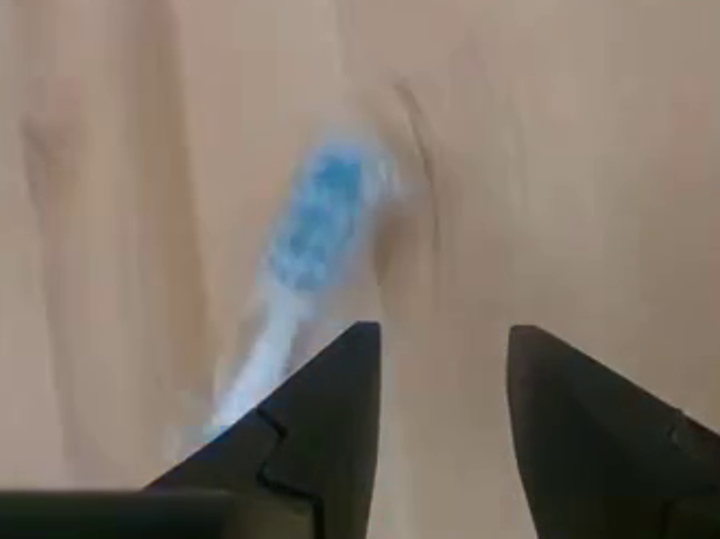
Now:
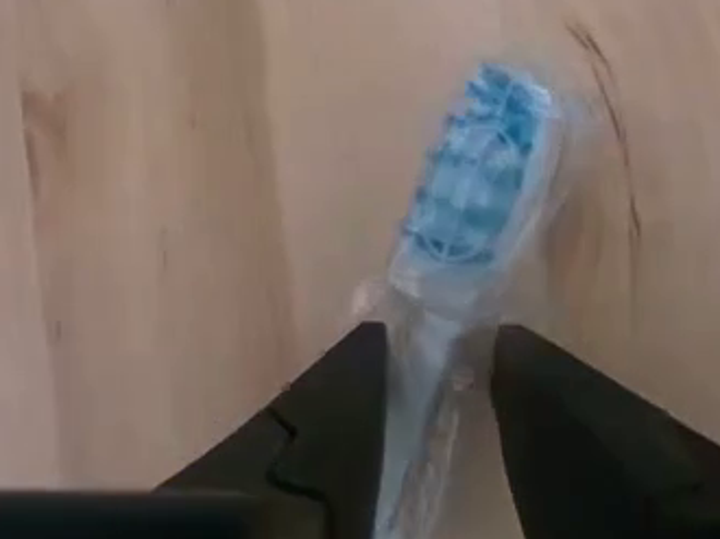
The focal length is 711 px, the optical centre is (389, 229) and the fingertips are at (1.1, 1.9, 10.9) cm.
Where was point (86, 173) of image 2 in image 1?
[67, 189]
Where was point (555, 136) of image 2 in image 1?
[379, 188]
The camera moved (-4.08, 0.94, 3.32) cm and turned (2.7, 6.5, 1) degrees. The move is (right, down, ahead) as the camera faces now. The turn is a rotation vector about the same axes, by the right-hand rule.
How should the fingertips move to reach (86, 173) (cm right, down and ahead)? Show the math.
Same point in image 1: (67, 189)
Lens distortion: small
Without the rotation = (67, 189) rotated by (-2.7, -6.5, -1) degrees = (-36, 228)
Shift in x = -36 − 86 = -122 px
Pixels from centre = -36 − 389 = -425 px
Depth = (focal length × move right − pixels from centre × move ahead) / shift = (711 × (-4.08) − (-425) × 3.32) / (-122) = (-2900.88 − (-1411)) / (-122) = -1489.88 / (-122) = 12.2 cm
Right of the camera = (x − centre x) × depth / focal length = (86 − 389) × 12.2 / 711 = -5.2 cm
Down from the camera = (y − centre y) × depth / focal length = (173 − 229) × 12.2 / 711 = -1.0 cm
Offset = (right, down, depth) − fingertips = (-5.2, -1.0, 12.2) − (1.1, 1.9, 10.9) = (-6.3, -2.9, 1.3) cm
If I closed now, would that point be between the fingertips? no
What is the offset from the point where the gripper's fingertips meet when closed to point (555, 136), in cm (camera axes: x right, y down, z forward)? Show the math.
Same point in image 1: (379, 188)
Lens distortion: small
Without the rotation = (379, 188) rotated by (-2.7, -6.5, -1) degrees = (297, 222)
Shift in x = 297 − 555 = -258 px
Pixels from centre = 297 − 389 = -92 px
Depth = (focal length × move right − pixels from centre × move ahead) / shift = (711 × (-4.08) − (-92) × 3.32) / (-258) = (-2900.88 − (-305.44)) / (-258) = -2595.44 / (-258) = 10.1 cm
Right of the camera = (x − centre x) × depth / focal length = (555 − 389) × 10.1 / 711 = 2.4 cm
Down from the camera = (y − centre y) × depth / focal length = (136 − 229) × 10.1 / 711 = -1.3 cm
Offset = (right, down, depth) − fingertips = (2.4, -1.3, 10.1) − (1.1, 1.9, 10.9) = (1.3, -3.2, -0.8) cm
If I closed now, would that point be between the fingertips? no
